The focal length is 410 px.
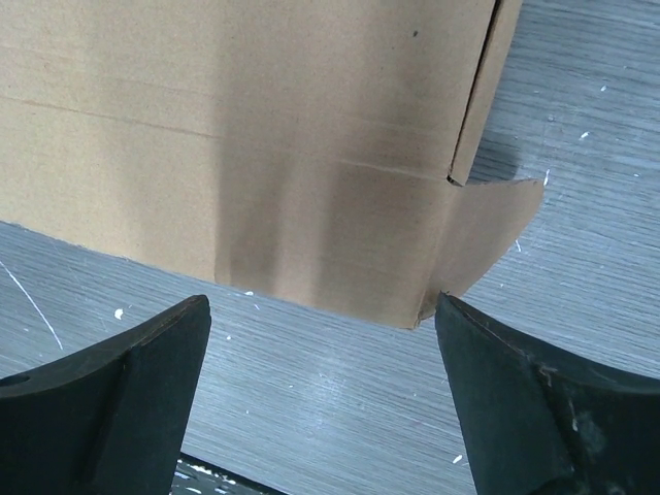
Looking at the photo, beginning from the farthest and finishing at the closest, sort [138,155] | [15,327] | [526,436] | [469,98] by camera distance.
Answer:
[15,327]
[138,155]
[469,98]
[526,436]

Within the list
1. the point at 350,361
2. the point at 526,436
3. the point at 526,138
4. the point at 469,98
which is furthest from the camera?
the point at 350,361

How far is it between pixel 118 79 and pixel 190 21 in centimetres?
3.1

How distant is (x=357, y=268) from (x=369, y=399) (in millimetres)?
141

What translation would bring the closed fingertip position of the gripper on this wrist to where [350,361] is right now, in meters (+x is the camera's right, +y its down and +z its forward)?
(0.017, 0.045, 0.086)

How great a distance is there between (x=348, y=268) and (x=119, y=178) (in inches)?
3.36

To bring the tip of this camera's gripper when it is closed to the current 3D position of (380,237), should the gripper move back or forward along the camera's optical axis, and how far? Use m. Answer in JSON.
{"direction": "back", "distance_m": 0.025}

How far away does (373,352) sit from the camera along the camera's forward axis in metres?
0.23

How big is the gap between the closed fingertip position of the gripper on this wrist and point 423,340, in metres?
0.09

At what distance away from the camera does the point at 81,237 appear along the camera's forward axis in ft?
0.51

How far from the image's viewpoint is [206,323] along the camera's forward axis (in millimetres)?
148

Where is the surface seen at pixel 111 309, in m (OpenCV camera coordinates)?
(-0.141, 0.038, 0.266)

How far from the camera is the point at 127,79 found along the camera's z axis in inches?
4.91

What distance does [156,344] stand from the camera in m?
0.10

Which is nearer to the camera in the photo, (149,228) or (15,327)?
(149,228)

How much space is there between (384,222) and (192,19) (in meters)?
0.08

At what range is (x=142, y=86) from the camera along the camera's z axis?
0.12 meters

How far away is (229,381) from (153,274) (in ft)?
0.28

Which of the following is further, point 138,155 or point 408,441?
point 408,441

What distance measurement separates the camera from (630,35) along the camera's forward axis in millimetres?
144

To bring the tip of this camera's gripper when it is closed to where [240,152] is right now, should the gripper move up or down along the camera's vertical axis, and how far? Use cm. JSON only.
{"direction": "up", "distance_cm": 4.9}

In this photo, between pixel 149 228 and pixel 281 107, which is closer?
pixel 281 107

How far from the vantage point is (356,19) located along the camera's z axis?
4.06 inches

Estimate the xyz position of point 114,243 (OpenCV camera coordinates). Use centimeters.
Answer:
(-7.9, -0.3, 15.3)

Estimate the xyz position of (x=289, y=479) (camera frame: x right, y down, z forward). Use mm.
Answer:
(-26, 165, 293)

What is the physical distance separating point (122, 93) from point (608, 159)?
0.18m

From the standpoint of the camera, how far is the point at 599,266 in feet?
0.59
